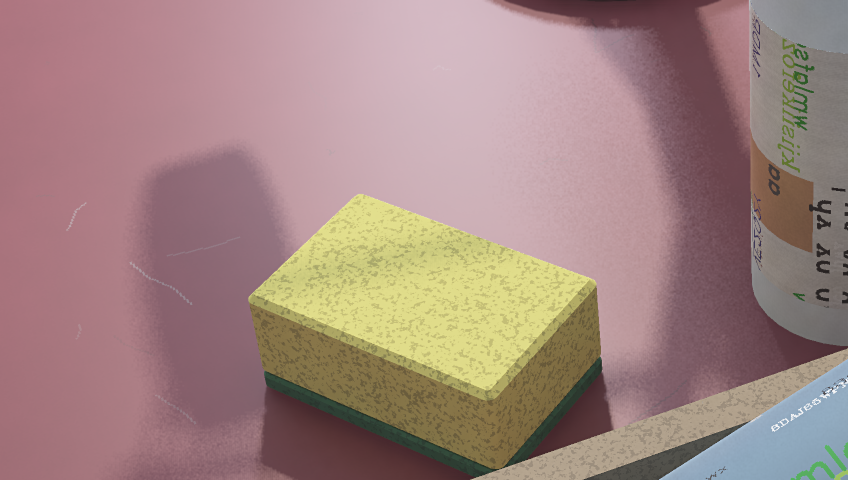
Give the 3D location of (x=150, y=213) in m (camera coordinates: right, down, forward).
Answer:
(-0.094, -0.009, 0.740)

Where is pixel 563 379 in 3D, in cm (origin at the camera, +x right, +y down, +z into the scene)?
(4.1, 4.1, 63.5)

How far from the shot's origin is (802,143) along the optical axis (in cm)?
61.2

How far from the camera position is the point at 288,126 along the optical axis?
2.525 feet

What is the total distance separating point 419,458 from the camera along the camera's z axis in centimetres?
63.7

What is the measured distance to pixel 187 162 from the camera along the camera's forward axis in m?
0.76

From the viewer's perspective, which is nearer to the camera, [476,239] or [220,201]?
[476,239]

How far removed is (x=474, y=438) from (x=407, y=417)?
0.02 m

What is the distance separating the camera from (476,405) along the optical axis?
60.6 cm

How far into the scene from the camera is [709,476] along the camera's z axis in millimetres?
398

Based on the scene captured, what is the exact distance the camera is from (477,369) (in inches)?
23.98

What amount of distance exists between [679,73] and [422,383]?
206 mm

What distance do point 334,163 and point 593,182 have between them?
91 mm

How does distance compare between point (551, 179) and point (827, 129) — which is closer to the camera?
point (827, 129)

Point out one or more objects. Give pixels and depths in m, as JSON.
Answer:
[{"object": "sponge", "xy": [428, 335], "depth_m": 0.622}]

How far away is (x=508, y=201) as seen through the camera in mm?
725

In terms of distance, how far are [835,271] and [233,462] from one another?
0.19 meters

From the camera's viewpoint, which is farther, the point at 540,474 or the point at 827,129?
the point at 827,129
